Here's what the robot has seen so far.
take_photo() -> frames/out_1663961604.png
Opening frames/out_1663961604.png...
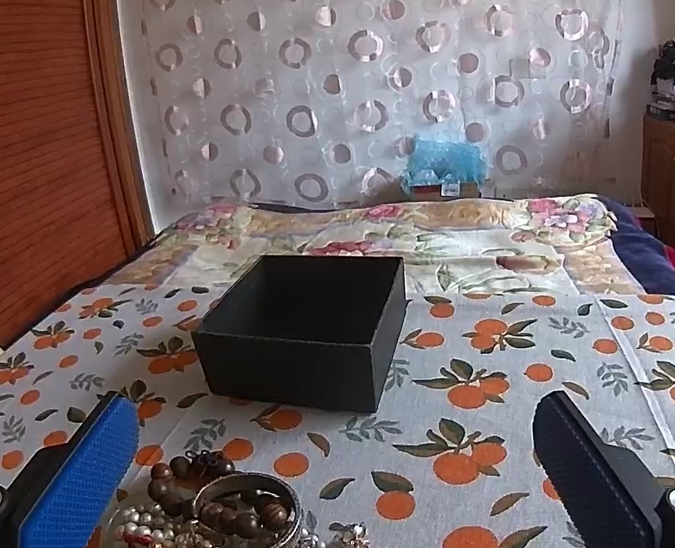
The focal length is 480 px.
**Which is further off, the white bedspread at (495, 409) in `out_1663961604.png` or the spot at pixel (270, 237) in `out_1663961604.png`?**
The spot at pixel (270, 237) in `out_1663961604.png`, by depth.

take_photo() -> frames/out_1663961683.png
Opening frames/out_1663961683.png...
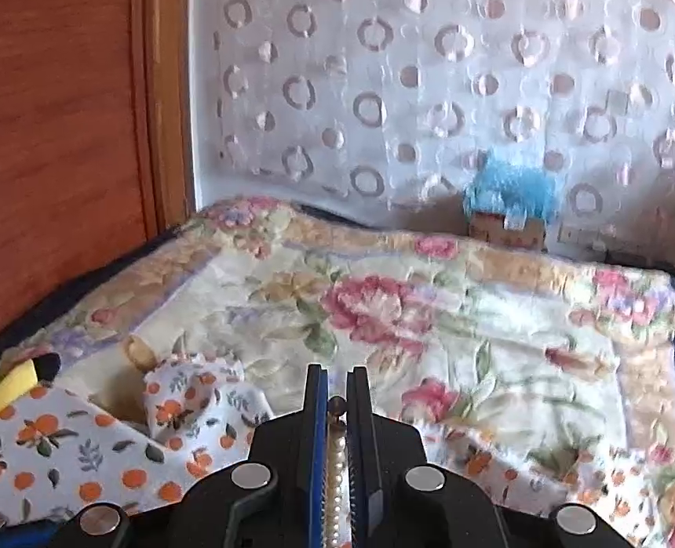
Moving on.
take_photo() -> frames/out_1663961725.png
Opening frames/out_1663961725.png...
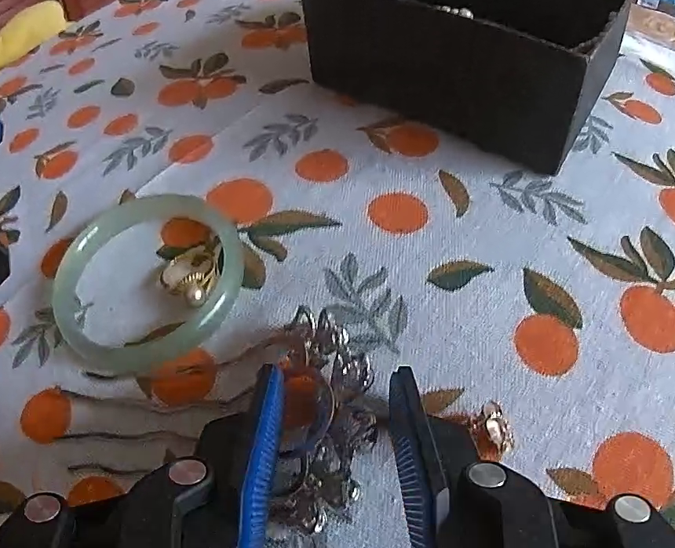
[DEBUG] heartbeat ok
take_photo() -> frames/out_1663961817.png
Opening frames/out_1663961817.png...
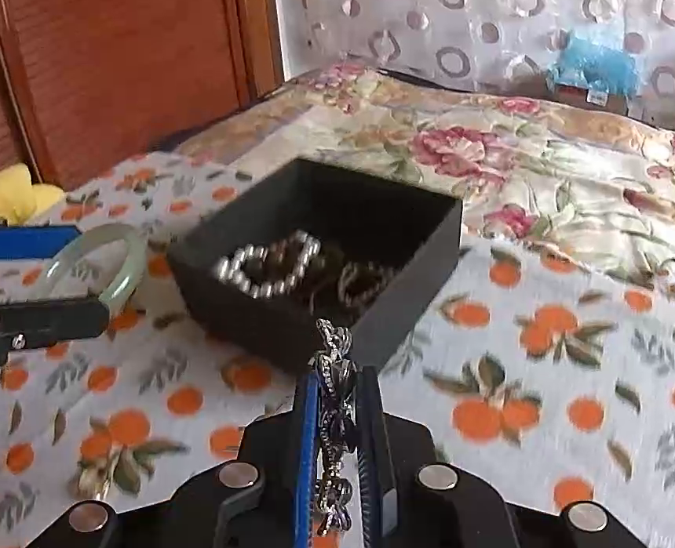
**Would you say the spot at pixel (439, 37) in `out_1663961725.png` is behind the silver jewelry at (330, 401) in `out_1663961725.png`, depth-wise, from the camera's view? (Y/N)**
Y.

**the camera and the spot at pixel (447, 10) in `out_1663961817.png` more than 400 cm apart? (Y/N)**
N.

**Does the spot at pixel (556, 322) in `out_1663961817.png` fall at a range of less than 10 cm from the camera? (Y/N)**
N.

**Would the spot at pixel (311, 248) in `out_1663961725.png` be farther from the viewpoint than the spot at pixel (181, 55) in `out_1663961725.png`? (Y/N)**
N.

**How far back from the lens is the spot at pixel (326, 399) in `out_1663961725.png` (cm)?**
Estimated at 12 cm.

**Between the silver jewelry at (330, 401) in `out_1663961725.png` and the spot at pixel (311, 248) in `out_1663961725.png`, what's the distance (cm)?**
6 cm

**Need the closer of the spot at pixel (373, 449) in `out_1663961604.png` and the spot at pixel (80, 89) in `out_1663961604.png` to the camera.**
The spot at pixel (373, 449) in `out_1663961604.png` is nearer the lens.

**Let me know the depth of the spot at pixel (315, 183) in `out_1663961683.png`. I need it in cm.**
Maybe 217 cm.

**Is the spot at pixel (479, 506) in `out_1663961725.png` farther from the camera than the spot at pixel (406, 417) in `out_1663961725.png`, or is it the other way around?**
The spot at pixel (406, 417) in `out_1663961725.png` is further.

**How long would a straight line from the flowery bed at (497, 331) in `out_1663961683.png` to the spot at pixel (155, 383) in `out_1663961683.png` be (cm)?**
Around 71 cm, point to point.

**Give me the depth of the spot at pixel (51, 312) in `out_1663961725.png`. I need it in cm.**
15 cm or so.

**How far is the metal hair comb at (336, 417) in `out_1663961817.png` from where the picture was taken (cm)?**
Depth: 11 cm.

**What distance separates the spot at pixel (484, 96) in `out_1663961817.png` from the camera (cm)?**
I'd estimate 132 cm.

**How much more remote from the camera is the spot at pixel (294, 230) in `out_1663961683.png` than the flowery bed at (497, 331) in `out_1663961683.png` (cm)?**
My estimate is 36 cm.

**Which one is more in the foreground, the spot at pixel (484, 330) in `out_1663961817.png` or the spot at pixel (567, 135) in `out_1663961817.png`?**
The spot at pixel (484, 330) in `out_1663961817.png`.

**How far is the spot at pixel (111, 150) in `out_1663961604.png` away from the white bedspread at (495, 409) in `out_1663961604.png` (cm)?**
Somewhere around 139 cm.

